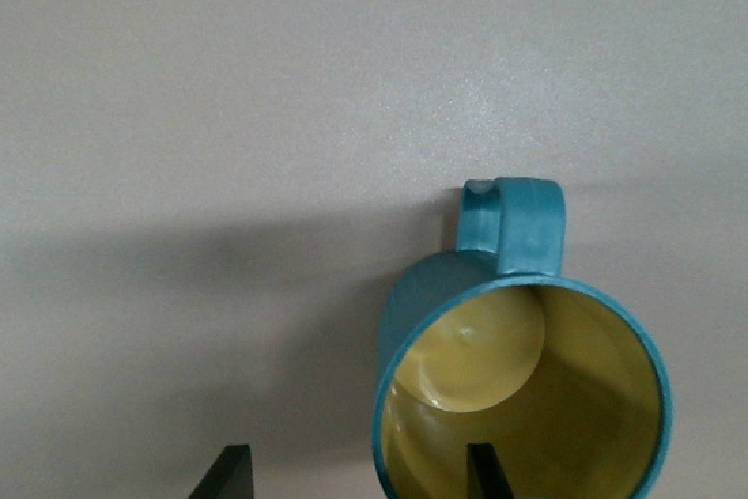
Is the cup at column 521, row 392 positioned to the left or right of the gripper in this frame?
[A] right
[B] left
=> [A] right
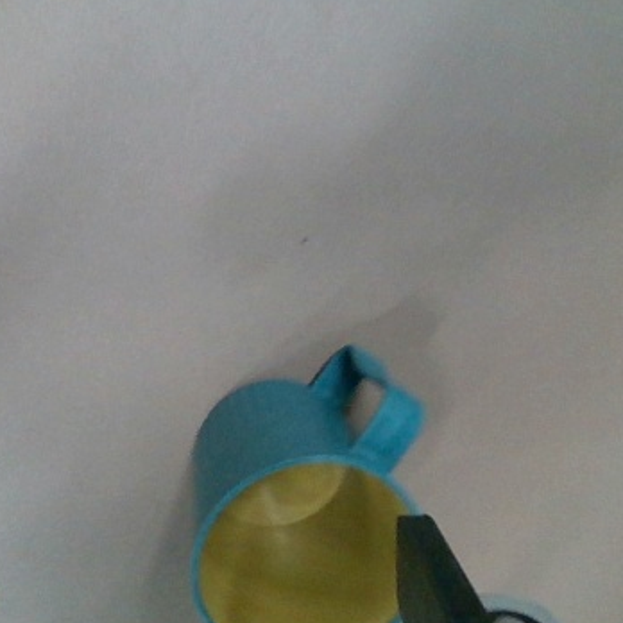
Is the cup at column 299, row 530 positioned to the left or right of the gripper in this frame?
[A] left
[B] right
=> [B] right
